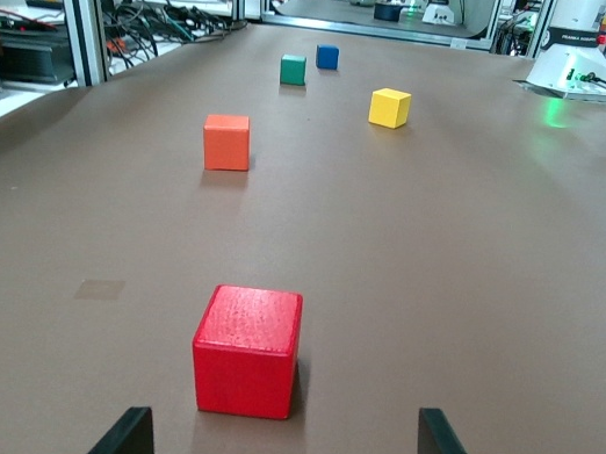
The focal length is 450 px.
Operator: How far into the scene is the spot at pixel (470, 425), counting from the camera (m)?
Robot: 0.239
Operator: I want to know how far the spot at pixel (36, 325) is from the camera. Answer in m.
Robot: 0.280
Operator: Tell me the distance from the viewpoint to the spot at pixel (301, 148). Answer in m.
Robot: 0.611
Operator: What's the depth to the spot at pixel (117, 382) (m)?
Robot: 0.247
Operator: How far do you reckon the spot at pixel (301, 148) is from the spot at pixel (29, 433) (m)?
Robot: 0.465
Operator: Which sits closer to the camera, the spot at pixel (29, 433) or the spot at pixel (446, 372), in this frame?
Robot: spot at pixel (29, 433)
